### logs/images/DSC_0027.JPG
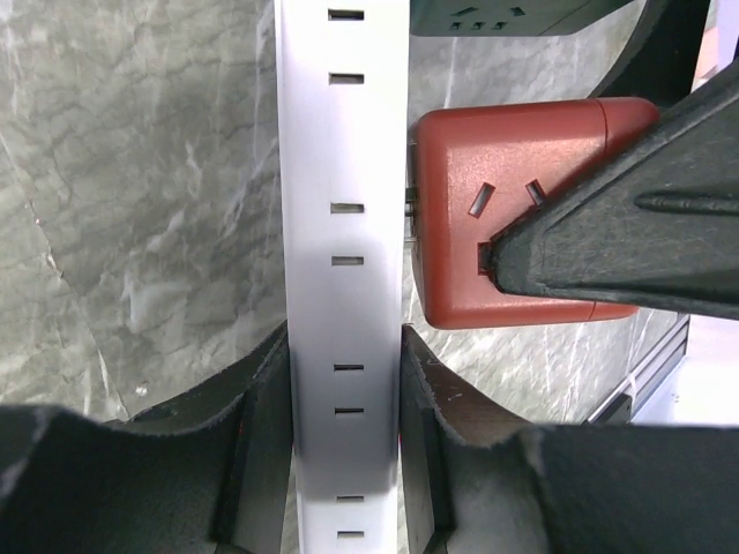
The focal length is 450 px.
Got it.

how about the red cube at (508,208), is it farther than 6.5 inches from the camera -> no
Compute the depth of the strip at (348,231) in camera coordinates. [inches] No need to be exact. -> 4 inches
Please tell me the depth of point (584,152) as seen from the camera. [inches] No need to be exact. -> 4 inches
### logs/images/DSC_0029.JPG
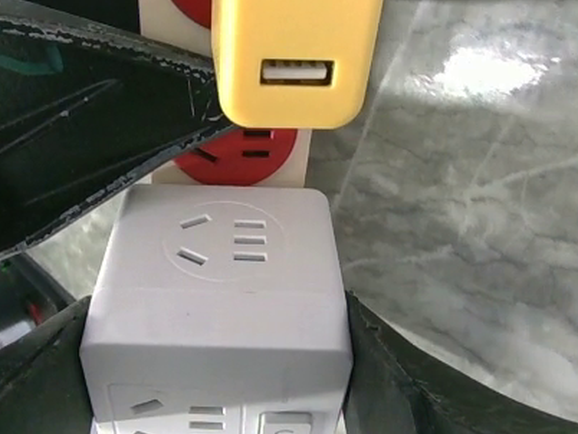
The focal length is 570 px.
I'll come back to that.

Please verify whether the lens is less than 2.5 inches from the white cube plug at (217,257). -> no
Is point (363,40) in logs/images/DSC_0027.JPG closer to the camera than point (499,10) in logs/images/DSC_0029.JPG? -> yes
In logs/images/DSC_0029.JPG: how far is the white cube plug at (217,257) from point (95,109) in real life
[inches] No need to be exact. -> 2 inches
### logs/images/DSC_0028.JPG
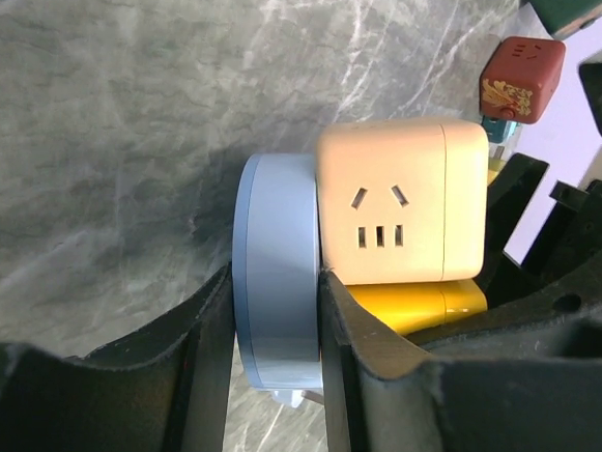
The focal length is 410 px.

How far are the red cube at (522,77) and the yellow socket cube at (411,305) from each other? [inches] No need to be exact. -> 13 inches
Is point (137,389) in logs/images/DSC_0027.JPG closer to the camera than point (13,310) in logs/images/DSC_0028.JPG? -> no
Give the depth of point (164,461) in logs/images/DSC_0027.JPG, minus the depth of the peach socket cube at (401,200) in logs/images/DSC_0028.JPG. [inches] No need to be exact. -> -3 inches
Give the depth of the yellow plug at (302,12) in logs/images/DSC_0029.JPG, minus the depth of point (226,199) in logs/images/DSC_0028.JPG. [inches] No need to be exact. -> -3 inches
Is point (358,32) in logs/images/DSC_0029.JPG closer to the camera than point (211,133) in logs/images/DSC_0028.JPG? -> yes
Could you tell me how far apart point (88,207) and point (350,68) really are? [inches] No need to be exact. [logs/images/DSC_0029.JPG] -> 3 inches
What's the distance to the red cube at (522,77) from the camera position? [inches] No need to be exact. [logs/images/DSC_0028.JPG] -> 15 inches
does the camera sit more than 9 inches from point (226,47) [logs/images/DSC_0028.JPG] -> no
